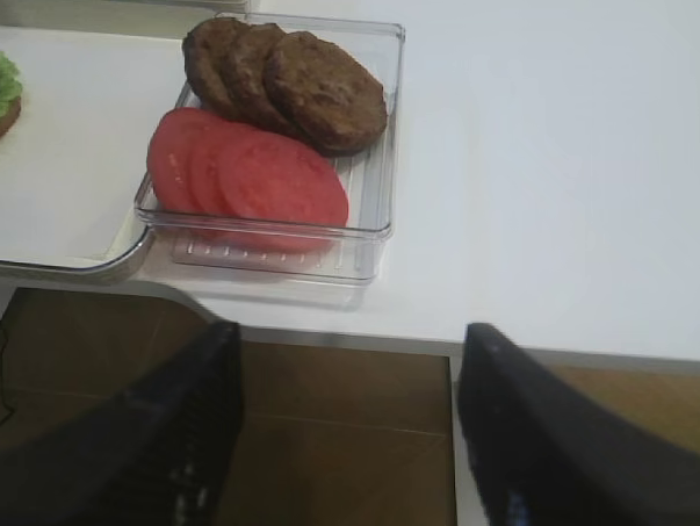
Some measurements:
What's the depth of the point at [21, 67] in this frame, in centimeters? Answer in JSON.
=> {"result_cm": 43.2}
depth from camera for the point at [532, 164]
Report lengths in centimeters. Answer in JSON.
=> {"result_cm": 38.7}
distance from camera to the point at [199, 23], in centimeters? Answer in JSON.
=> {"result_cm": 40.5}
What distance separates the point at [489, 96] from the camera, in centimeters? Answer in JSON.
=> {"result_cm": 42.6}
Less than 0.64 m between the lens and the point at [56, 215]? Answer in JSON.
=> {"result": true}
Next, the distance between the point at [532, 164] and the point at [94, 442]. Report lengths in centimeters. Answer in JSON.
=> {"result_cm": 36.4}
